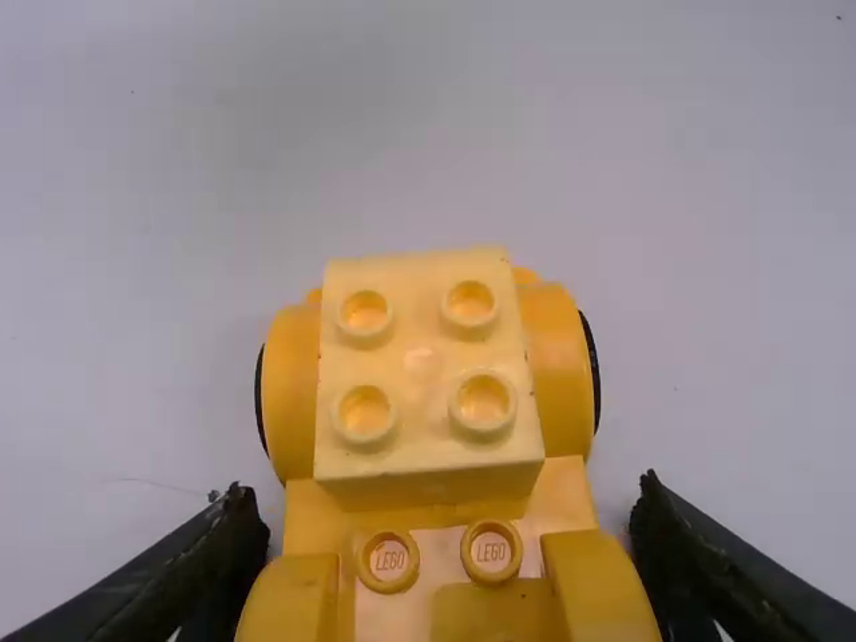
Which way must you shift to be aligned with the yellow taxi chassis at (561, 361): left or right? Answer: Right.
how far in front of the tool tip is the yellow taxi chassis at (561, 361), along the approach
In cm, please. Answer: 0.7 cm.
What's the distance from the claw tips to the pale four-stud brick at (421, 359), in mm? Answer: 34 mm.
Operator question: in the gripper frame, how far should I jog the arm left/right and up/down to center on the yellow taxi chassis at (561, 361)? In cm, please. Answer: 2.0 cm right, then 2.8 cm up.
